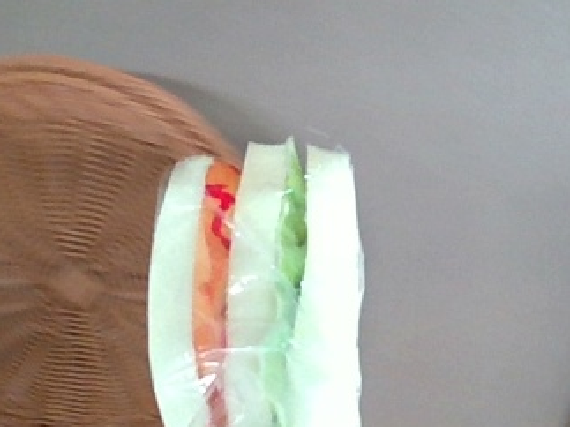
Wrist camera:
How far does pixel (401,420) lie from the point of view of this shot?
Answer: Approximately 48.2 centimetres.
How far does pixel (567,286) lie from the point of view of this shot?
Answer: Approximately 45.2 centimetres.
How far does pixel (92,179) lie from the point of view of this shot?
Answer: Approximately 45.4 centimetres.
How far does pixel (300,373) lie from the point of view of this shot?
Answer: Approximately 14.3 centimetres.
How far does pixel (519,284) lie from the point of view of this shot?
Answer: Approximately 45.5 centimetres.
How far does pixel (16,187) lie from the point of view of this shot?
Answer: Approximately 46.1 centimetres.
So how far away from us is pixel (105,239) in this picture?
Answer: Approximately 46.0 centimetres.
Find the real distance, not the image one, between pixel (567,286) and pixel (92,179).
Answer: Approximately 32.4 centimetres.
